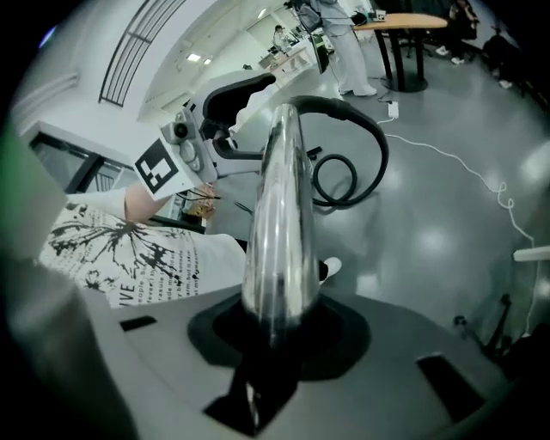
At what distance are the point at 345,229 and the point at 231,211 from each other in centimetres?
164.8

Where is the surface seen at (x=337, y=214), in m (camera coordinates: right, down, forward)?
(0.460, -0.026, 0.998)

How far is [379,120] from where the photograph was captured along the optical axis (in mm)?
868

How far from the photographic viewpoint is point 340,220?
969 millimetres

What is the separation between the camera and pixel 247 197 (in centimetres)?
179.1

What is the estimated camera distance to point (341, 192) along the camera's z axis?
1000 millimetres

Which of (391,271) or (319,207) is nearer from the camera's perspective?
(391,271)

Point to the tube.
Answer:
[278, 214]

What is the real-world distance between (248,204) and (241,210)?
156 mm

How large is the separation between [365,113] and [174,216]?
3340 millimetres

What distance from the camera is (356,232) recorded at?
878 millimetres

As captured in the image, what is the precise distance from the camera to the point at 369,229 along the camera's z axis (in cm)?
81.7

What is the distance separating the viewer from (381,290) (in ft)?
2.219

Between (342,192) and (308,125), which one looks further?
(308,125)

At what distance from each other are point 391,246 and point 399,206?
0.278 metres

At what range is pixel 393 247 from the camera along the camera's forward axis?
0.692 metres

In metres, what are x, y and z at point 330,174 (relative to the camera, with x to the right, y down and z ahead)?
(0.451, -0.386, 1.095)
